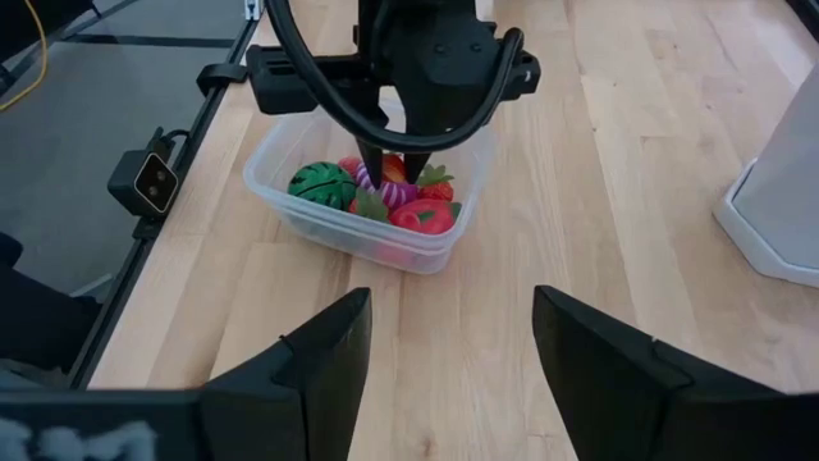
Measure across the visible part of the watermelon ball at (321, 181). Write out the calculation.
Actual size ≈ 5.0 cm
Edges: (296, 173), (354, 193)
Size in the image = √((354 − 296)² + (193 − 173)²) = 61 px
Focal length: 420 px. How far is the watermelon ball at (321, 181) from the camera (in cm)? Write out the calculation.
Distance = focal length × actual size ÷ size in the image = 420 × 5.0 ÷ 61 = 34.4 cm
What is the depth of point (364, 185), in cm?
34.0
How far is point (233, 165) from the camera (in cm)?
41.6
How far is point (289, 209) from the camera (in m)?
0.30
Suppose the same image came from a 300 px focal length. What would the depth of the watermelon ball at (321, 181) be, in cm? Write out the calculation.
Distance = focal length × actual size ÷ size in the image = 300 × 5.0 ÷ 61 = 24.6 cm
